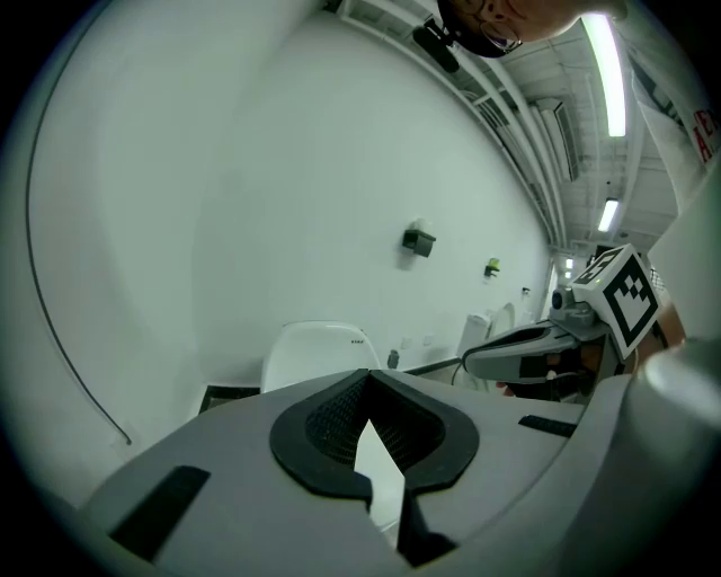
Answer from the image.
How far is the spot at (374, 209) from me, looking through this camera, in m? 0.860
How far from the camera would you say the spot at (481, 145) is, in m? 1.173
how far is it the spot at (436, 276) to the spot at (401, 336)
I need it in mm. 499
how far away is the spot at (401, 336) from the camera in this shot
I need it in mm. 1154
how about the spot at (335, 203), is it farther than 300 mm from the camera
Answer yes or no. Yes
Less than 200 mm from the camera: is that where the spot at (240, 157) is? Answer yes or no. No
